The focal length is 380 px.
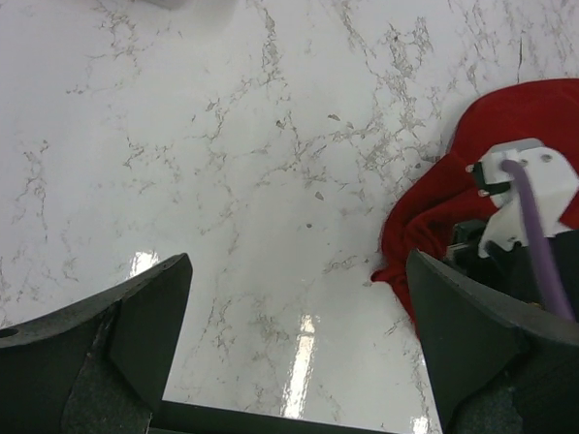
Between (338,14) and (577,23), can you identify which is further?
(577,23)

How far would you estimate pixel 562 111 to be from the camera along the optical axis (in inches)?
17.86

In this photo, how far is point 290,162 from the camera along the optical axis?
1.295 feet

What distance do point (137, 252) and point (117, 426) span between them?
0.27 meters

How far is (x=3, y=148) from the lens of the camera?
333 mm

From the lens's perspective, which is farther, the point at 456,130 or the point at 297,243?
the point at 456,130

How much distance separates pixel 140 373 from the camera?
105mm

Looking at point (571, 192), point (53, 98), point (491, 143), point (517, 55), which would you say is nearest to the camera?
point (571, 192)

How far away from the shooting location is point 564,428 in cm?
6.3

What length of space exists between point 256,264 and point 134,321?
0.27 metres

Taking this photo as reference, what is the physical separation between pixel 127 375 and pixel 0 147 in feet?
1.08

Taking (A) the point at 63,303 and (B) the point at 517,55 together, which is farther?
(B) the point at 517,55

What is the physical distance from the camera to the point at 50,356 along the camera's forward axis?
6.9 cm

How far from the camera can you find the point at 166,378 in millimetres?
126

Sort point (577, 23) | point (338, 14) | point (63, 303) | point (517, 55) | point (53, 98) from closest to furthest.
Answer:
point (63, 303) → point (53, 98) → point (338, 14) → point (517, 55) → point (577, 23)

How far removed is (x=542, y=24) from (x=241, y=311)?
22.30 inches

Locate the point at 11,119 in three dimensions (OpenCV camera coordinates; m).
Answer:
(-0.245, -0.086, 0.338)

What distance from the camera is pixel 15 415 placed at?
0.06 meters

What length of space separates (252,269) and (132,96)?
20.3cm

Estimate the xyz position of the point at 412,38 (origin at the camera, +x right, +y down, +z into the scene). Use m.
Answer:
(0.152, -0.221, 0.460)

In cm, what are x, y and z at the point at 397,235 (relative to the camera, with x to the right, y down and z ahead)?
(11.2, 2.0, 39.3)

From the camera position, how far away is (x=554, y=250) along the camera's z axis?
0.592 ft

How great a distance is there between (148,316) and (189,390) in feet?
0.86
